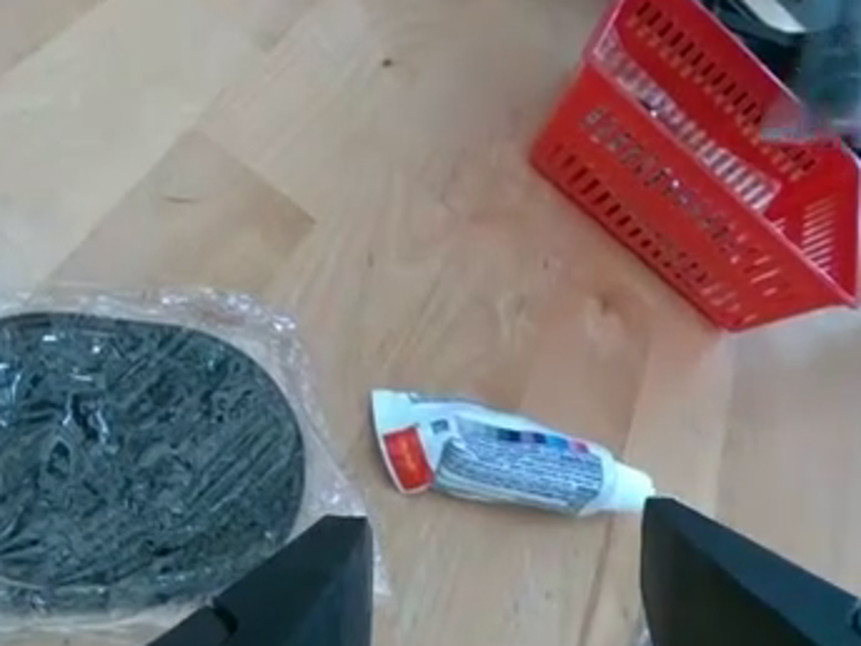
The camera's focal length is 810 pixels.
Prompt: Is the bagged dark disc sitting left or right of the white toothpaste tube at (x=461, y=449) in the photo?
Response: left

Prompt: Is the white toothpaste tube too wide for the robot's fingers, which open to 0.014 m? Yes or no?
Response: yes

